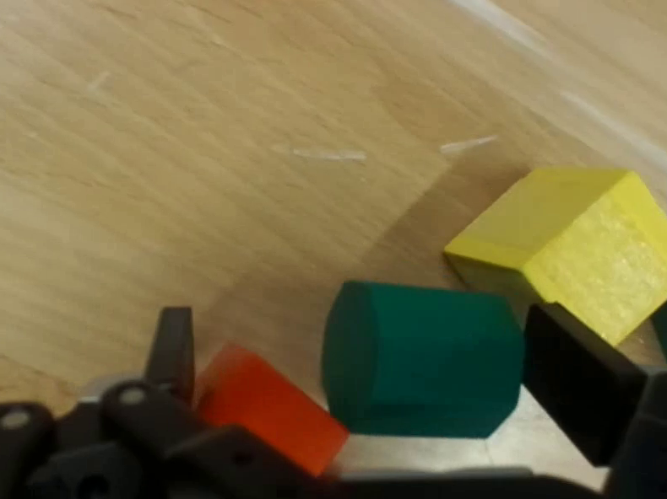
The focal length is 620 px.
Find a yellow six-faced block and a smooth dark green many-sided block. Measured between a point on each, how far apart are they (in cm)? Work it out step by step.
Yellow six-faced block: pixel (566, 244), depth: about 15.2 cm
Smooth dark green many-sided block: pixel (424, 359), depth: about 14.0 cm
Gap across the image: about 4.7 cm
Depth gap = 15.2 - 14.0 = 1.2 cm
Distance = sqrt(gap across the image^2 + depth gap^2) = sqrt(4.7^2 + 1.2^2) = 4.9 cm
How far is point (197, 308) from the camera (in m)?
0.168
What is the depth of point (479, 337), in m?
0.144
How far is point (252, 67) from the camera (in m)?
0.169
